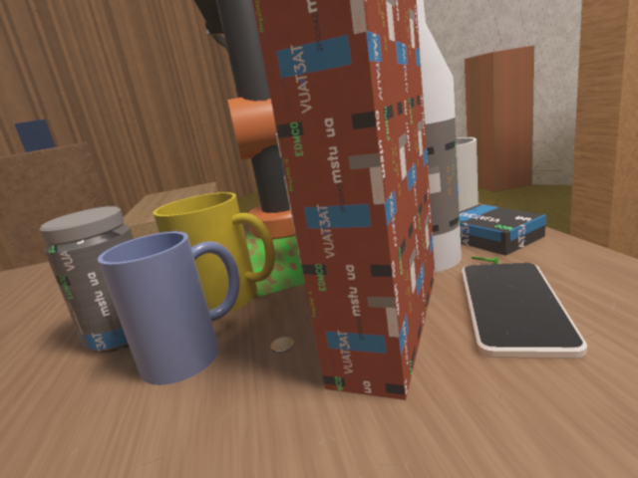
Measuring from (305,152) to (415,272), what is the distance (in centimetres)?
13.2

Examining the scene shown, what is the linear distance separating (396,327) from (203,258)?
215 millimetres

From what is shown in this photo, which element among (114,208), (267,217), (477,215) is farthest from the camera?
(267,217)

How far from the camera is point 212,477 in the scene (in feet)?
0.73

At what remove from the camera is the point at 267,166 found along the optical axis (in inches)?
23.10

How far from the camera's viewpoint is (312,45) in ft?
0.64

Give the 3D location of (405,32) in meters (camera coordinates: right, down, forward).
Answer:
(0.060, -0.143, 0.276)

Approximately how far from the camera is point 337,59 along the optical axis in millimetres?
193

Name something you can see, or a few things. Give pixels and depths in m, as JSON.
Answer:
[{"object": "mug", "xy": [166, 304], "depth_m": 0.291}, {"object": "phone", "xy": [518, 314], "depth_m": 0.308}, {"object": "coin", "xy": [282, 345], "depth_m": 0.331}, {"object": "jar", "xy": [84, 272], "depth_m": 0.336}]

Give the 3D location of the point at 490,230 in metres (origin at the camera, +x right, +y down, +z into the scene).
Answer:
(0.185, -0.009, 0.431)

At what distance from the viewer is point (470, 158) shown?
1.735ft

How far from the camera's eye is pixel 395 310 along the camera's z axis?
23.2 cm

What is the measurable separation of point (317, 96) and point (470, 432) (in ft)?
0.66

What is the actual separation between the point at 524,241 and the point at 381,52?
0.31 metres

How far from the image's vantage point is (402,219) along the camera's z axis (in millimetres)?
253

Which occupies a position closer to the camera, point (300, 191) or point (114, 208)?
point (300, 191)

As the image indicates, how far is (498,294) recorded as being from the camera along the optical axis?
0.34 metres

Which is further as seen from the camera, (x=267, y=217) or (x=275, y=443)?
(x=267, y=217)
